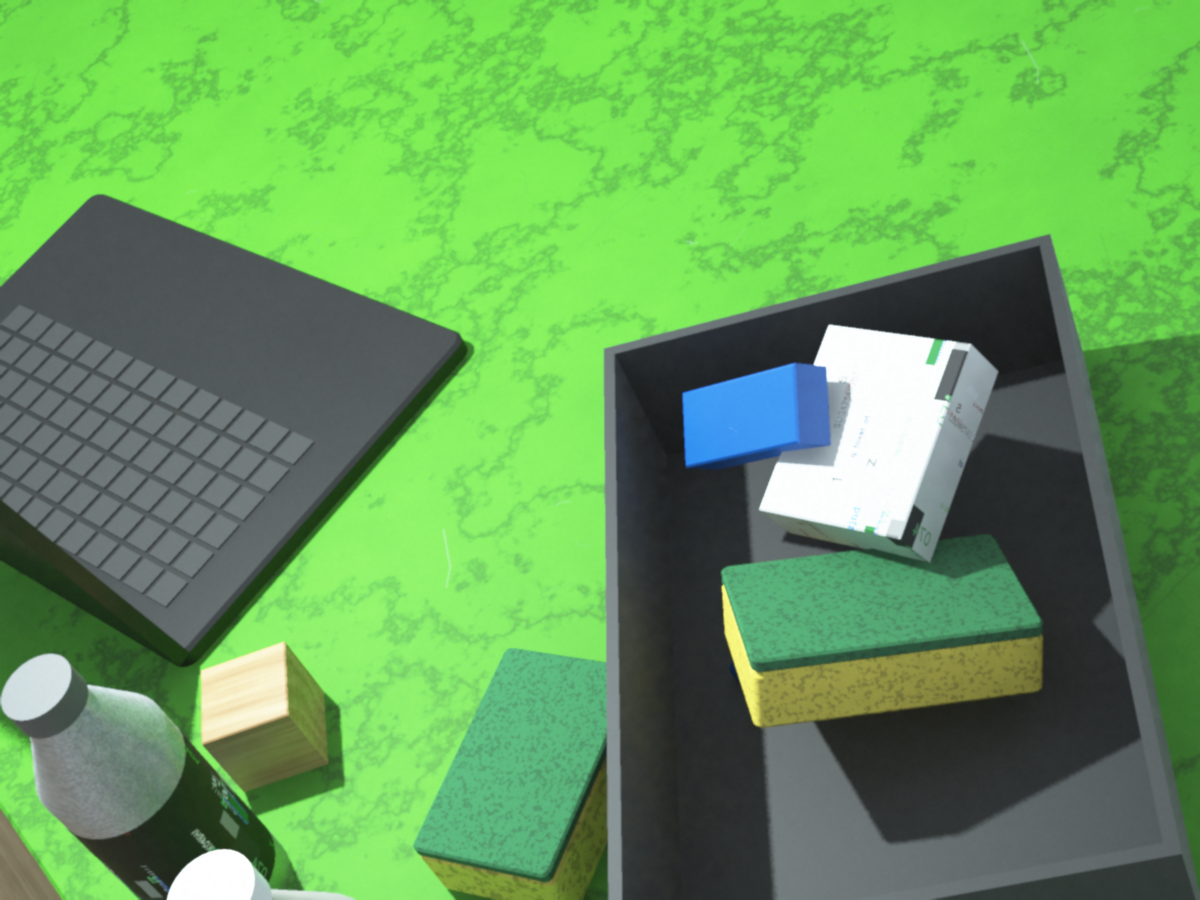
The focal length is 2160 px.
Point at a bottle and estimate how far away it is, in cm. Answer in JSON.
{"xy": [131, 781], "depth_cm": 83.7}
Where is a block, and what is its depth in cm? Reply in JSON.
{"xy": [757, 417], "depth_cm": 88.9}
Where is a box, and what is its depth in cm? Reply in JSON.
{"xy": [885, 443], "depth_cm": 86.3}
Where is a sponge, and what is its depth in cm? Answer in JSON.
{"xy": [526, 785], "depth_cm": 87.3}
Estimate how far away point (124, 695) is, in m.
0.854
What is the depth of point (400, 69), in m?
1.286
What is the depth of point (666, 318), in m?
1.070
